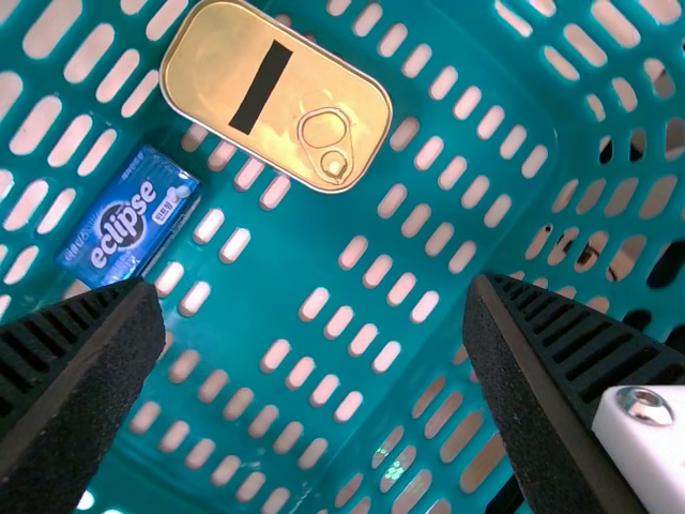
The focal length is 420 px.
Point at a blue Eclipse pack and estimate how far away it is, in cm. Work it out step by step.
Location: (146, 200)
Opposite edges: (85, 282), (174, 163)
Apparent size = √((174 − 85)² + (282 − 163)²) = 149 px
Actual size ≈ 7.4 cm
Depth = focal length × actual size ÷ apparent size = 420 × 7.4 ÷ 149 = 20.9 cm
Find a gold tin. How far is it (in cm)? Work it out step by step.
Location: (239, 74)
Opposite edges: (174, 37), (377, 151)
Apparent size = √((377 − 174)² + (151 − 37)²) = 233 px
Actual size ≈ 10.1 cm
Depth = focal length × actual size ÷ apparent size = 420 × 10.1 ÷ 233 = 18.2 cm
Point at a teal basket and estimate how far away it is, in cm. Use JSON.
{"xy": [313, 386], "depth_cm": 24.5}
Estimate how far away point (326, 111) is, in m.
0.188
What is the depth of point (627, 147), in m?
0.201
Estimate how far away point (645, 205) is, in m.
0.175
